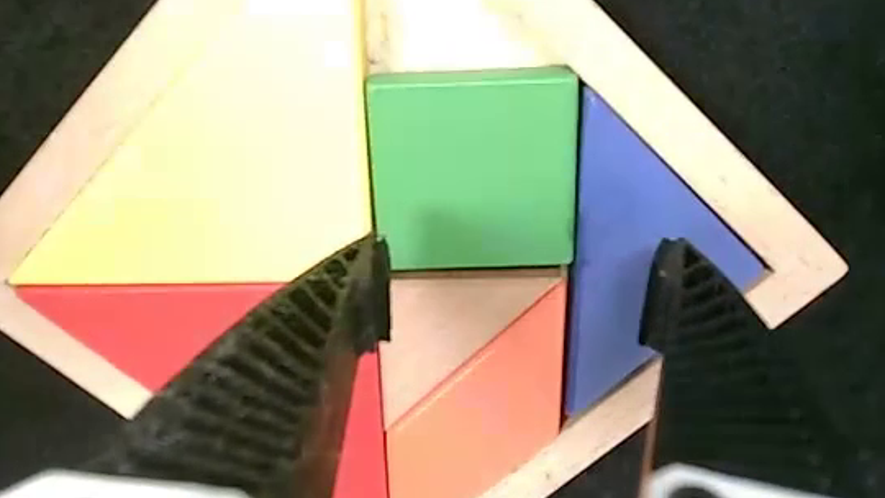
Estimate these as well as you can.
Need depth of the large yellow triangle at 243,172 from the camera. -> 5.4 in
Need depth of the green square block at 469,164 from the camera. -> 5.4 in
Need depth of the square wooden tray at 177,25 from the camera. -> 5.0 in
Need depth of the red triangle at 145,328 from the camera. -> 5.8 in
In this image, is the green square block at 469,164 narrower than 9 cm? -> yes
